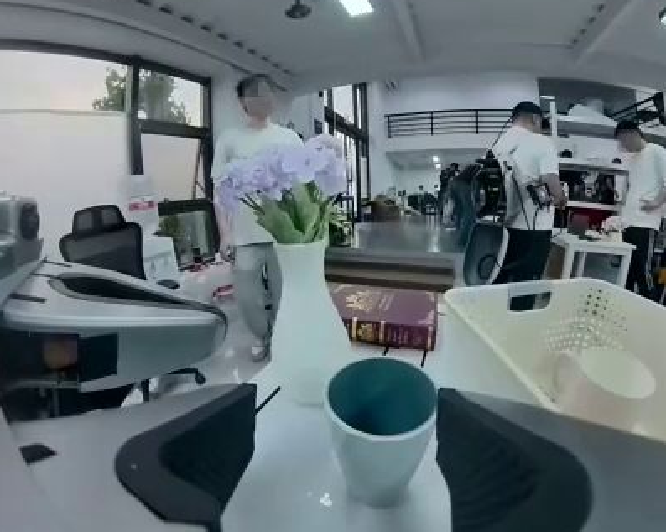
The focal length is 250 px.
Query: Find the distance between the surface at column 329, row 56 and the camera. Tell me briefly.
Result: Roughly 2.73 metres from the viewpoint.
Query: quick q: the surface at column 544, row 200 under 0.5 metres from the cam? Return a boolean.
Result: false
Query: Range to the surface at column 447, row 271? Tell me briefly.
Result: I'd estimate 2.78 metres.
